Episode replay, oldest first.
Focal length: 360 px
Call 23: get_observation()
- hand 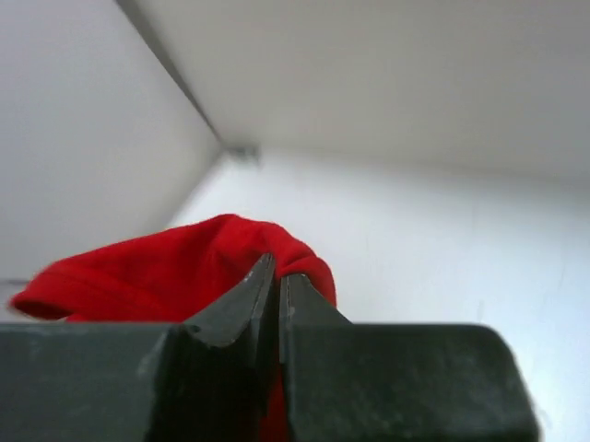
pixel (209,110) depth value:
0.842 meters
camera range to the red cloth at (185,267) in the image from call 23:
0.184 meters
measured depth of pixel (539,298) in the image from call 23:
0.498 meters
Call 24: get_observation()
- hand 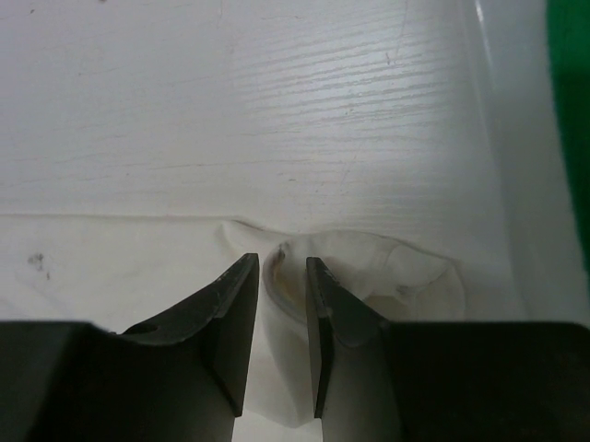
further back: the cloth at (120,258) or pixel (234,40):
the cloth at (120,258)
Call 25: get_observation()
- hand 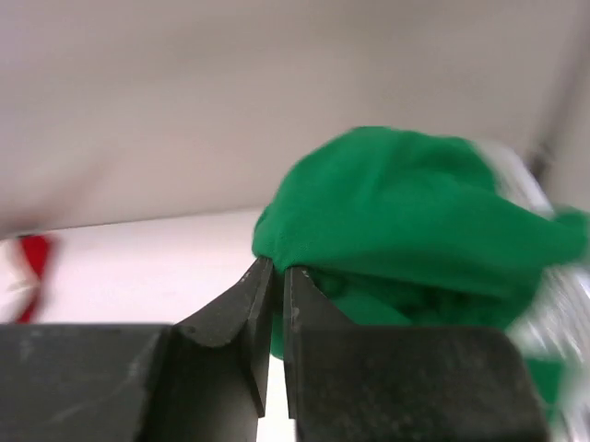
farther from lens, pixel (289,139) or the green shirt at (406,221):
pixel (289,139)
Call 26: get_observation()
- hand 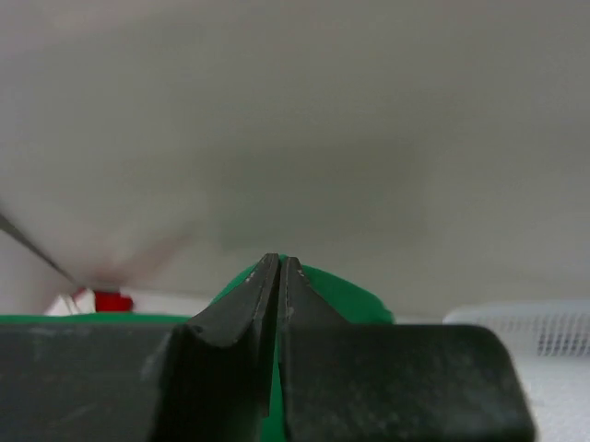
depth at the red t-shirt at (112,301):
0.869 meters
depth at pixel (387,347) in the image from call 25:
0.033 meters
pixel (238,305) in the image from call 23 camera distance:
0.092 meters
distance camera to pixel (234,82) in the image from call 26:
0.391 meters
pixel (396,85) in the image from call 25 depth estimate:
0.463 meters
